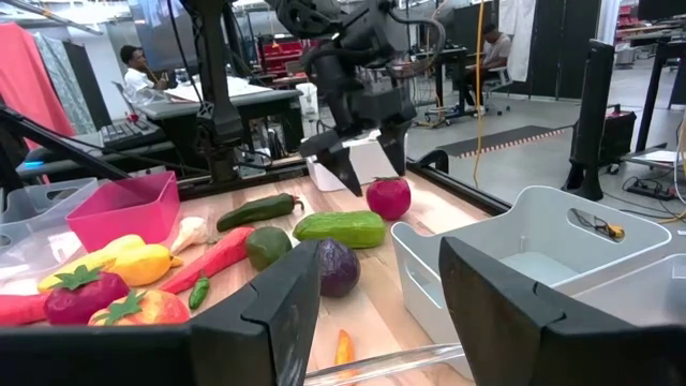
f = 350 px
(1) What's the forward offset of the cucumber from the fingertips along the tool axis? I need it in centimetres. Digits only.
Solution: 30.4
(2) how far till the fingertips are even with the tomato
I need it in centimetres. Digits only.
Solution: 37.3
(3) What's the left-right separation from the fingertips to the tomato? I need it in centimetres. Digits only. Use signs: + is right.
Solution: +4.5
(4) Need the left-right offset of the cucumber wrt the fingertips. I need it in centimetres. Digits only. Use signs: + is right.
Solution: -2.6
